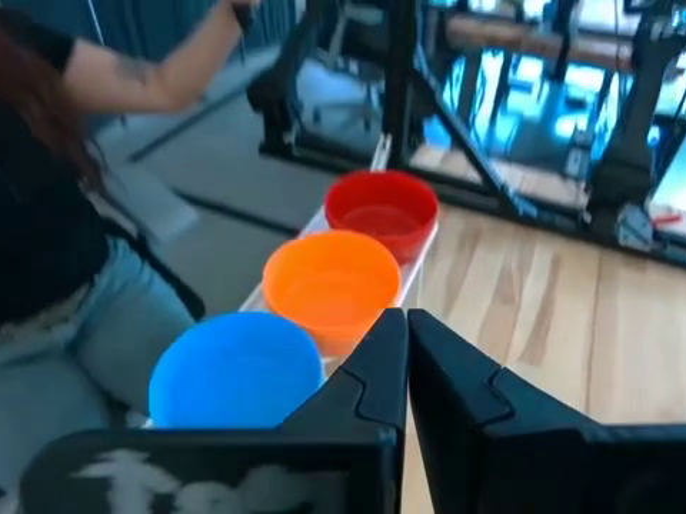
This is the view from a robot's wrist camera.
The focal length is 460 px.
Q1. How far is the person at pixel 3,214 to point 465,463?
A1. Approximately 82.5 cm.

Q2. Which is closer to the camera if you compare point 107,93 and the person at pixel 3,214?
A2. The person at pixel 3,214.

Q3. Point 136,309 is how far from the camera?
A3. Approximately 88.4 cm.

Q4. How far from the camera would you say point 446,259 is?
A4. Approximately 72.1 cm.

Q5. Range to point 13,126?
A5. Approximately 70.3 cm.

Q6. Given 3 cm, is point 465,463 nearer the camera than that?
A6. Nope.

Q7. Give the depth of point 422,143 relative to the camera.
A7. Approximately 94.2 cm.

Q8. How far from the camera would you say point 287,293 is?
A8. Approximately 43.8 cm.

